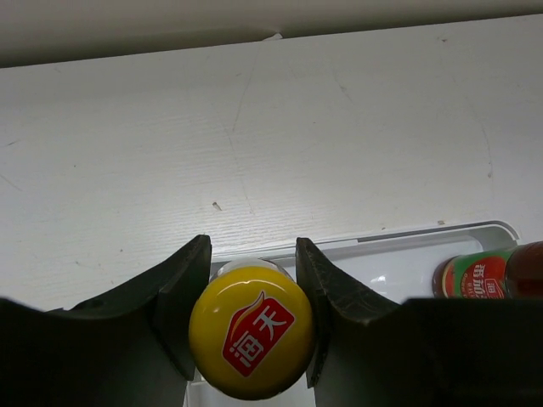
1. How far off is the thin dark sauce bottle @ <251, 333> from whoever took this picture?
Approximately 0.083m.
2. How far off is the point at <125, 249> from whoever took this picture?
Approximately 0.279m.
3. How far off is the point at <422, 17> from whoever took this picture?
Approximately 0.376m.
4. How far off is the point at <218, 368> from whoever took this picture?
Approximately 0.083m.
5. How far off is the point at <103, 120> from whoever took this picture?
Approximately 0.310m.
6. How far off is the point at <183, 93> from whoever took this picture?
Approximately 0.324m.
